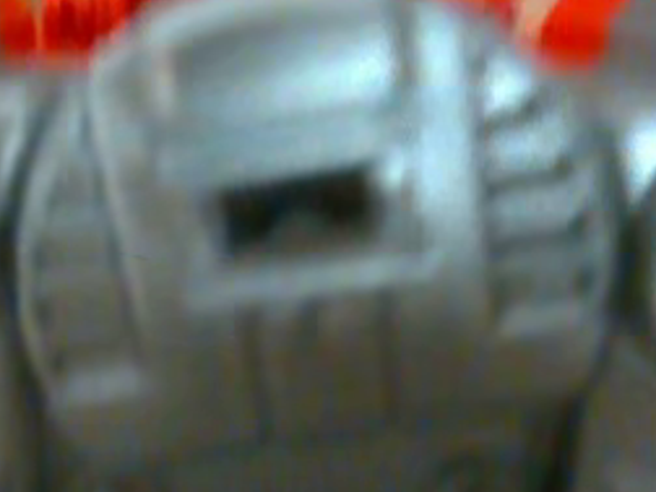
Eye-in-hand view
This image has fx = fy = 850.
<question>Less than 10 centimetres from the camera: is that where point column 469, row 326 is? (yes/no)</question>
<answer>yes</answer>
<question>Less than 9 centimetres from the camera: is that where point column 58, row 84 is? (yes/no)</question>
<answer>yes</answer>
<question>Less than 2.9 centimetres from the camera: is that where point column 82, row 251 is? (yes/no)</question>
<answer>no</answer>
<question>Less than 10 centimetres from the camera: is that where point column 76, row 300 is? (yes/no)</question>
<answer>yes</answer>
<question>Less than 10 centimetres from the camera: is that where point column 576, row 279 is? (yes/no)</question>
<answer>yes</answer>
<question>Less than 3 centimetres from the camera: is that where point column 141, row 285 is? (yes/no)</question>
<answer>no</answer>
